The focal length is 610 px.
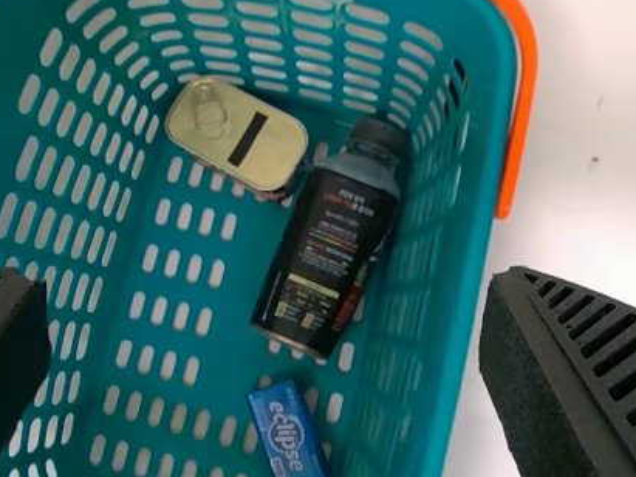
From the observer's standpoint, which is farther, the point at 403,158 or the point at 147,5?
the point at 403,158

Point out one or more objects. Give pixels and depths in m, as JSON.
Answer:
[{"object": "dark bottle", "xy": [330, 243], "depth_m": 0.392}, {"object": "tin", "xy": [237, 133], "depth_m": 0.428}, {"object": "blue pack", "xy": [288, 439], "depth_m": 0.417}]

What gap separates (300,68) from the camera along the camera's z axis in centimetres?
41.9

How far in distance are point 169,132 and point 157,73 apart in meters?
0.046

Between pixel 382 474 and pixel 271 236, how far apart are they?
21.7cm

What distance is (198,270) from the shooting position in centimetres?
46.4

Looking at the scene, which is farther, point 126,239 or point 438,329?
point 126,239

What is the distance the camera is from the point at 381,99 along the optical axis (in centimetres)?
42.5

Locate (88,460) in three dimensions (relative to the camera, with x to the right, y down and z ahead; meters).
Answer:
(-0.170, 0.165, 0.444)

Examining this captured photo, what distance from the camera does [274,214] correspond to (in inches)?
18.32

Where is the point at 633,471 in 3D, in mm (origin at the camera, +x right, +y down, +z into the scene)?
(37, 27, 71)

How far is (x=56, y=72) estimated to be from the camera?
341 millimetres

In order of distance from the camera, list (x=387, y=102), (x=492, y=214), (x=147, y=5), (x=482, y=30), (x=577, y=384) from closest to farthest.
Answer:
(x=577, y=384) < (x=492, y=214) < (x=482, y=30) < (x=147, y=5) < (x=387, y=102)

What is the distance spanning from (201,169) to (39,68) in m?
0.165

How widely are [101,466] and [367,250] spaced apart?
25.5cm

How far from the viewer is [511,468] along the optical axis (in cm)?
30.0

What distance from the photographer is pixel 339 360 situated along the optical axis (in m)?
0.447

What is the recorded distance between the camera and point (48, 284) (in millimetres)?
375
